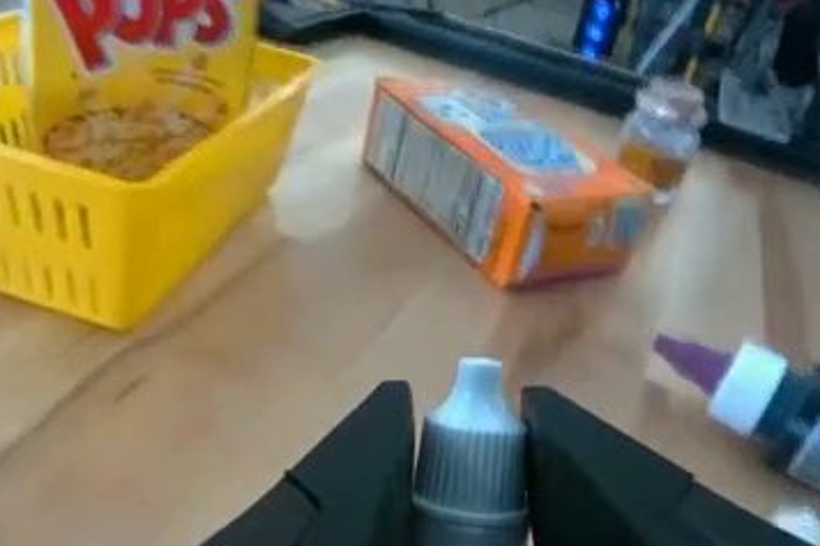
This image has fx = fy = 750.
Q1. The cereal box located at (533, 201), length end to end?
A: 13 centimeters
B: 4 centimeters
C: 7 centimeters
A1. A: 13 centimeters

Q2. What depth would a depth sensor at the camera report for the grey cap?
A: 3 centimeters
B: 5 centimeters
C: 9 centimeters
D: 18 centimeters
A2. C: 9 centimeters

Q3. From the camera, how far is the cereal box located at (533, 201)?
A: 28 centimeters
B: 13 centimeters
C: 40 centimeters
D: 19 centimeters
A3. A: 28 centimeters

